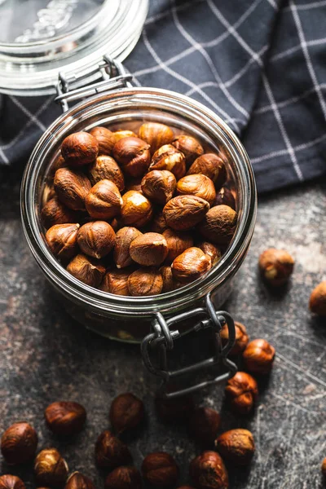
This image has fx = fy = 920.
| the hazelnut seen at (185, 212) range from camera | 37.5 centimeters |
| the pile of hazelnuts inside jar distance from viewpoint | 38.2 centimeters |
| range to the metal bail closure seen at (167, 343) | 36.2 centimeters |
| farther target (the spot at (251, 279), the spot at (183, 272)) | The spot at (251, 279) |
